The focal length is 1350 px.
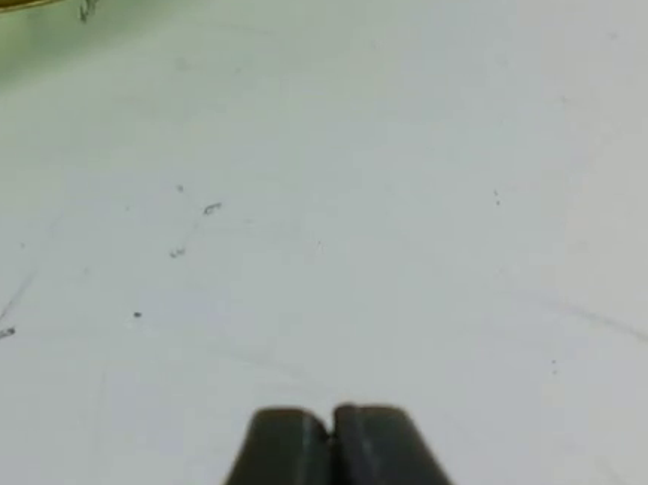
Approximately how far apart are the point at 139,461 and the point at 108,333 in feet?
0.101

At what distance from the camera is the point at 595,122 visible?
0.313 meters

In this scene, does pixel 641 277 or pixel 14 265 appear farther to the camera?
pixel 14 265

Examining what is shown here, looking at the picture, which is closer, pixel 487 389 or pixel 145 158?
pixel 487 389

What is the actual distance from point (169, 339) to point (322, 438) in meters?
0.212

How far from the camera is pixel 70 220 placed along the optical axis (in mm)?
328

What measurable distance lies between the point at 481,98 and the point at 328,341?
67 mm

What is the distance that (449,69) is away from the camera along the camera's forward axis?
321 mm

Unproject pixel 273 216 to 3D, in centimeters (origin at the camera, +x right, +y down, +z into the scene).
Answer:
(-1.2, -0.6, 32.0)

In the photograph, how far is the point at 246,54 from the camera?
329 millimetres

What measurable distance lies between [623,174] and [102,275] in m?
0.124

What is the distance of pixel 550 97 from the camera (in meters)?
0.315

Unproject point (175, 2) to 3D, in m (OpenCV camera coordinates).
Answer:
(-0.037, -0.060, 0.335)

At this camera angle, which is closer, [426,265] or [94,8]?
[426,265]

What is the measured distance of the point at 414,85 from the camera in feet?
1.053

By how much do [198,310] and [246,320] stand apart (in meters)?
0.012

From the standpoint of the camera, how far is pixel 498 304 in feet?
1.009

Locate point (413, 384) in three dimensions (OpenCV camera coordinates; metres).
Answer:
(0.020, 0.032, 0.307)

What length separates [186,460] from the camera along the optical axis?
0.311 meters

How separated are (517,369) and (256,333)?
0.196ft

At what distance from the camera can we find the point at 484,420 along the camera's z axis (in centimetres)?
30.3
